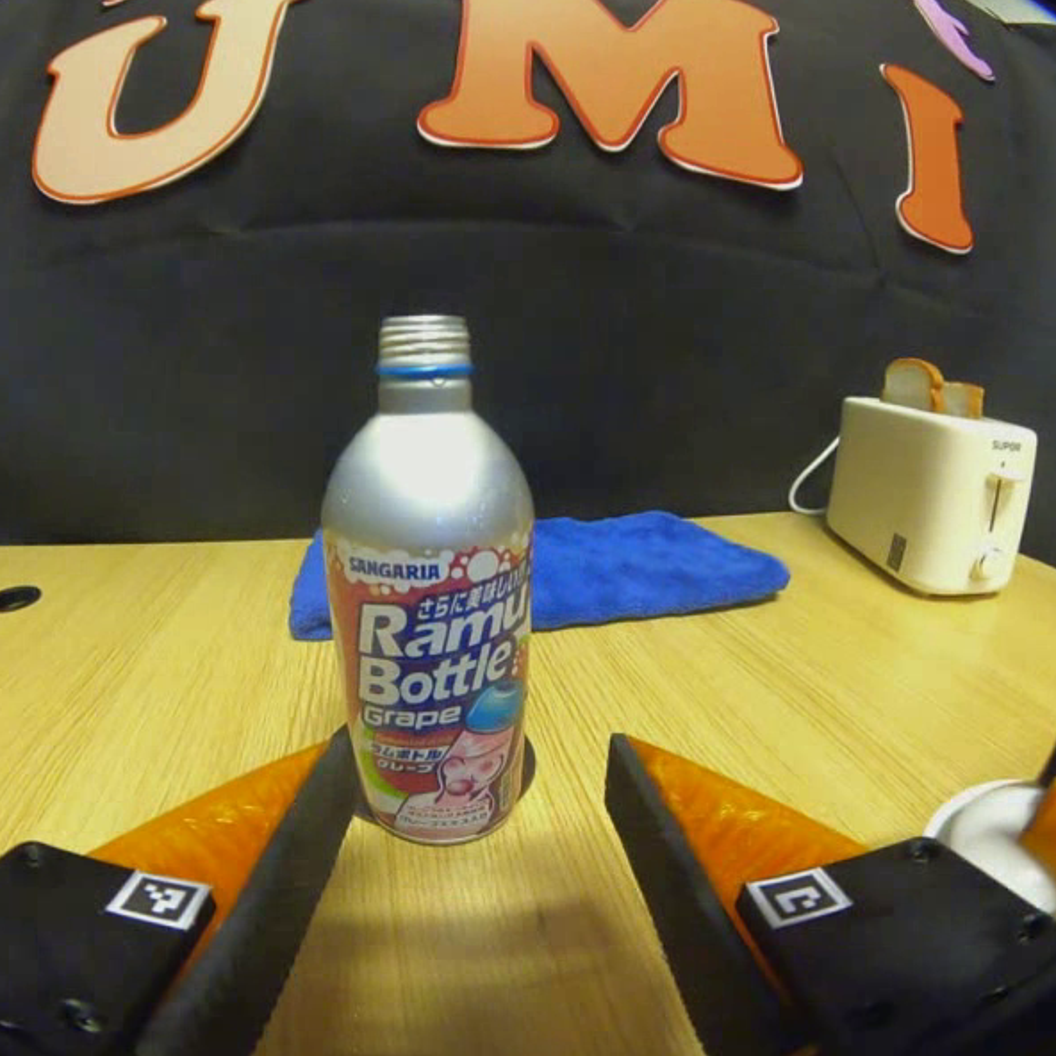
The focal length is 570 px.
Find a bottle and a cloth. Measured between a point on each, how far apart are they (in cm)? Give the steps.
Bottle: at (430, 518), depth ≈ 13.5 cm
Cloth: at (628, 568), depth ≈ 37.9 cm
Difference in the image plane ≈ 12.8 cm
Depth difference = 37.9 − 13.5 = 24.4 cm
Total distance = √(difference in the image plane² + depth difference²) = √(12.8² + 24.4²) = 27.6 cm
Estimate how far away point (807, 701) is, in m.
0.24
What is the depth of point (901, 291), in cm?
45.5
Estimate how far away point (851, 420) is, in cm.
45.3
